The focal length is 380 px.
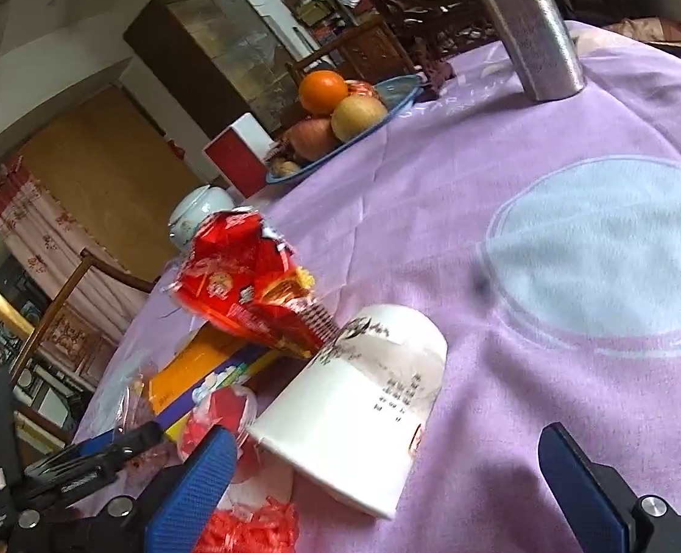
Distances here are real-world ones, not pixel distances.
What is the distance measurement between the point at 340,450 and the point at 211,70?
8.696ft

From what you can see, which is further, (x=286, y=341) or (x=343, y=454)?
(x=286, y=341)

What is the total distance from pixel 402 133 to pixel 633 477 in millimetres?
444

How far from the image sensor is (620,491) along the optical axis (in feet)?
0.187

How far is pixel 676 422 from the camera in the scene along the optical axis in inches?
3.18

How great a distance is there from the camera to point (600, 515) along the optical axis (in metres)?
0.055

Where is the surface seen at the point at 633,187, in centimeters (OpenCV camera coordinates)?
(16.6, -5.9, 16.6)

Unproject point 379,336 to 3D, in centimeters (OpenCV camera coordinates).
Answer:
(1.7, 2.6, 15.9)

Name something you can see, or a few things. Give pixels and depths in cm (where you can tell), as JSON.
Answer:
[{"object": "red mesh netting", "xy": [246, 542]}, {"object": "red snack bag", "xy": [246, 279], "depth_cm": 21.5}, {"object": "tipped white paper cup", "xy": [353, 426], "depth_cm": 13.1}]

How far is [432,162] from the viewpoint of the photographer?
33.6cm

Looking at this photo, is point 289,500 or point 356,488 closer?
point 356,488

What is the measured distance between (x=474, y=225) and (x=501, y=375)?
116 mm

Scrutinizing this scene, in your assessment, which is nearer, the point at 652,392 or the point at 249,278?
the point at 652,392

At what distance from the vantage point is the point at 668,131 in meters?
0.173

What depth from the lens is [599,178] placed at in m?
0.188

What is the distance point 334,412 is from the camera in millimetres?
136

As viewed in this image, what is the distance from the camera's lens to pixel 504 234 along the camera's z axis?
0.206 meters

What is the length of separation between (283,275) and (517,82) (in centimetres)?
38.6
